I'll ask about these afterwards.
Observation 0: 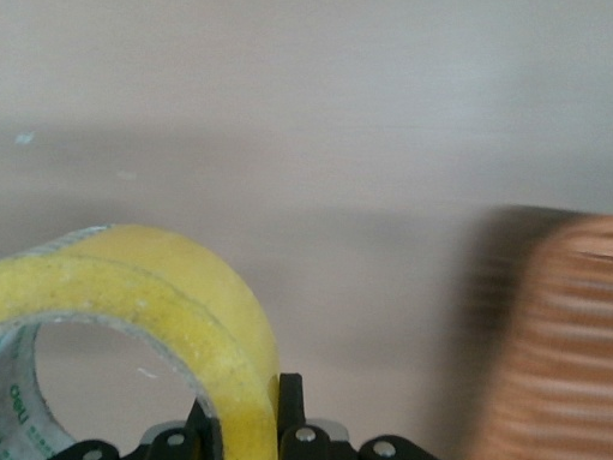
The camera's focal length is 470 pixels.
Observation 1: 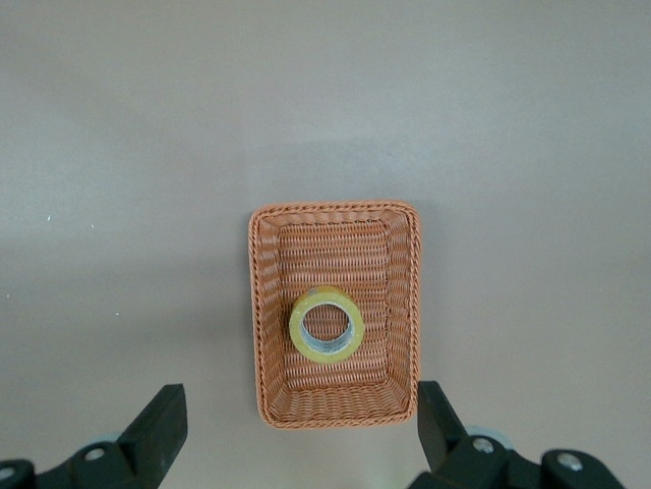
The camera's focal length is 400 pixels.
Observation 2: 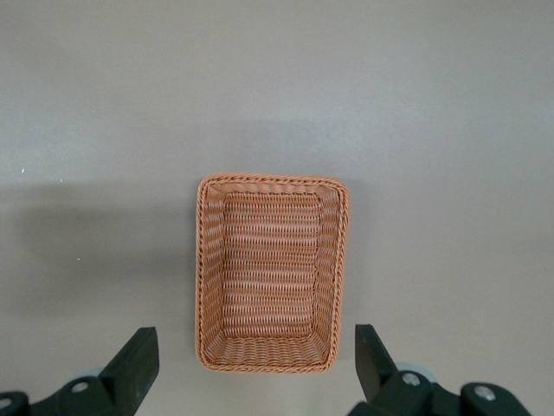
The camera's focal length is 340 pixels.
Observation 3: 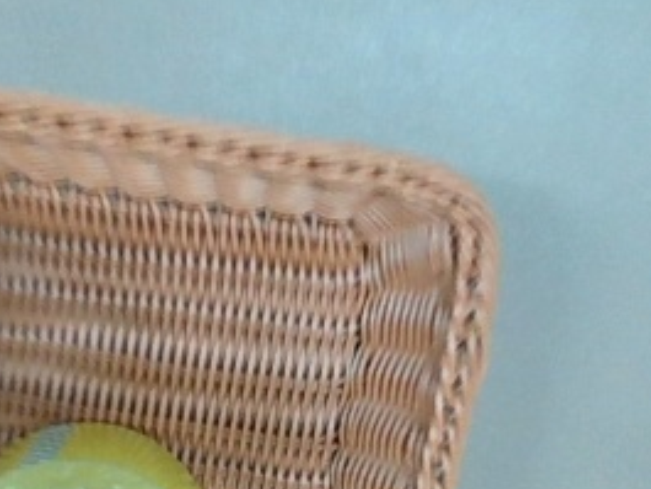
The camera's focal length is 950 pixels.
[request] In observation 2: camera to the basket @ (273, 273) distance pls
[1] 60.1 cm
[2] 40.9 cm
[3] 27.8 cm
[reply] 1
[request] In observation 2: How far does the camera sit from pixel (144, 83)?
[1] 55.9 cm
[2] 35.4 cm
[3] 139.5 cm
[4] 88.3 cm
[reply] 1
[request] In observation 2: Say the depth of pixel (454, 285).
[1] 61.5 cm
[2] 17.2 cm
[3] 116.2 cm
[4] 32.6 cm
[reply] 1
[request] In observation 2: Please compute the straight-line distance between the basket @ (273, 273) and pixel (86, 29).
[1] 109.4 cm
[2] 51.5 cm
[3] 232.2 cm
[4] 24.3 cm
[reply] 2
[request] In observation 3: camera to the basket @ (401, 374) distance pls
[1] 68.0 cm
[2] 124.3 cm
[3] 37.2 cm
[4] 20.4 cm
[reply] 3
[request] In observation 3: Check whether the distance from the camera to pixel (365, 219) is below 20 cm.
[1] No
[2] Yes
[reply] 1
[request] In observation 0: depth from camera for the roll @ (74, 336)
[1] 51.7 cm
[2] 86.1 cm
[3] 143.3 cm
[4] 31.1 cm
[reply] 4
